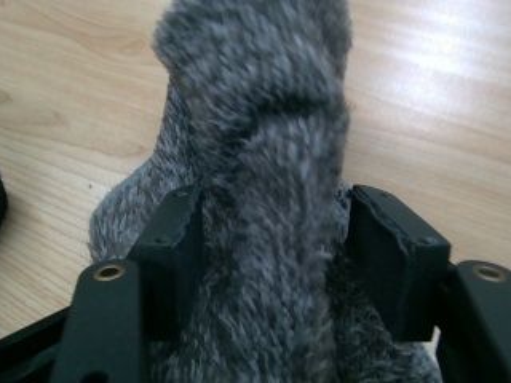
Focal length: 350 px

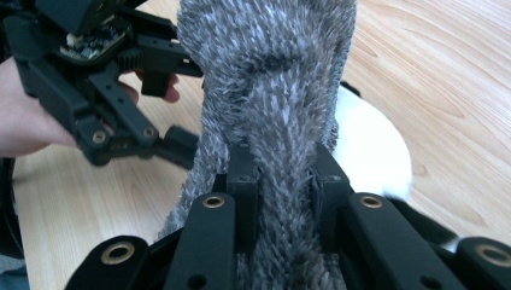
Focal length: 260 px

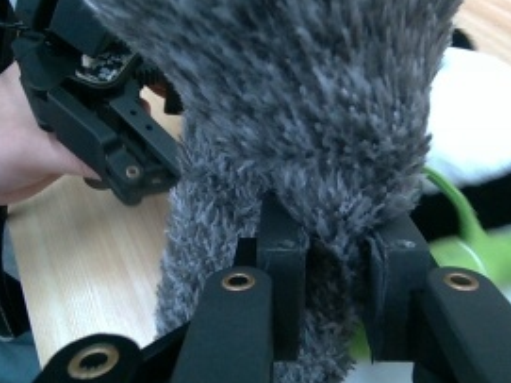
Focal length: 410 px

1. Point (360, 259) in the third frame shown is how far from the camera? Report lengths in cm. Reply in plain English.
About 8.4cm from the camera.
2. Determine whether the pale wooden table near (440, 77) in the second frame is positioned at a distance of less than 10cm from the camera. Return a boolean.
false
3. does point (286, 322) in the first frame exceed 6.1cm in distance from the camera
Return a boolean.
true
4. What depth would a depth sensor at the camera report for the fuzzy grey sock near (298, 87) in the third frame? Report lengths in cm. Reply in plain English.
Depth: 7.4cm.
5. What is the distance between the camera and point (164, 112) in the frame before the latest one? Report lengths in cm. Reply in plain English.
That's 29.9cm.
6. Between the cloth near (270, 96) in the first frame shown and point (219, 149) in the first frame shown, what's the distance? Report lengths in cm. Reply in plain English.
roughly 1.9cm
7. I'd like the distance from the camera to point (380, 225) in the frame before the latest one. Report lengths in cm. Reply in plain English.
Point (380, 225) in the frame before the latest one sits about 6.2cm away.
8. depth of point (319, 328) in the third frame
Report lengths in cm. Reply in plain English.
Estimated at 9.1cm.
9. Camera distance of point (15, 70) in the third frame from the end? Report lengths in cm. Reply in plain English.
Around 18.6cm.
